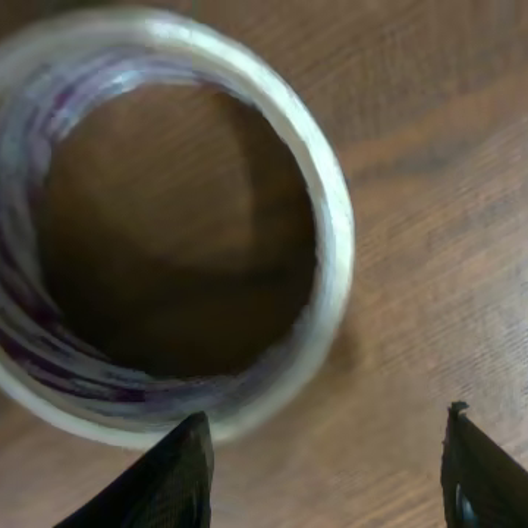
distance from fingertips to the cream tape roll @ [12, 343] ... 0.08 m.
